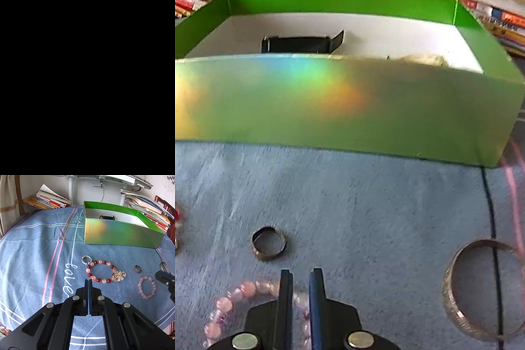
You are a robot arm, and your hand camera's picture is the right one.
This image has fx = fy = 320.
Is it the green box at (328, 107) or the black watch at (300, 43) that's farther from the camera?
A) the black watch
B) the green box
A) the black watch
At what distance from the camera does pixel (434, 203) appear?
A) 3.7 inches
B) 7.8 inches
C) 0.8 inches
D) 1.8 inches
B) 7.8 inches
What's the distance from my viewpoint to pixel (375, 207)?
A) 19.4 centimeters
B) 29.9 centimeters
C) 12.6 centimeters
A) 19.4 centimeters
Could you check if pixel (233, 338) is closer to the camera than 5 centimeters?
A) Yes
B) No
B) No
